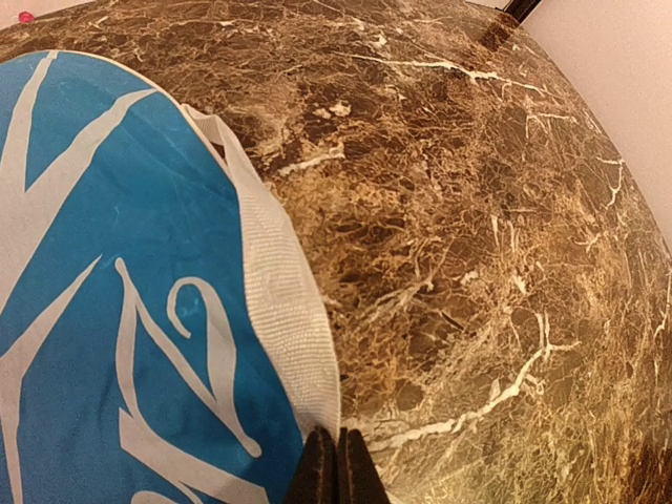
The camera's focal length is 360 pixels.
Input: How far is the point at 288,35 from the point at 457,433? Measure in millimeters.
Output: 281 millimeters
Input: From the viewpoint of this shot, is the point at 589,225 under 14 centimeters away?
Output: no
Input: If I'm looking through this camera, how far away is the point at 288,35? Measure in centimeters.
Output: 23.2 centimeters
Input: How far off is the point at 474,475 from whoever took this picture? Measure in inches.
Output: 6.2 inches
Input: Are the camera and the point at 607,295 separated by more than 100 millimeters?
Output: yes
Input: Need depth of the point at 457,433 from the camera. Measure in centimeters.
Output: 16.4 centimeters
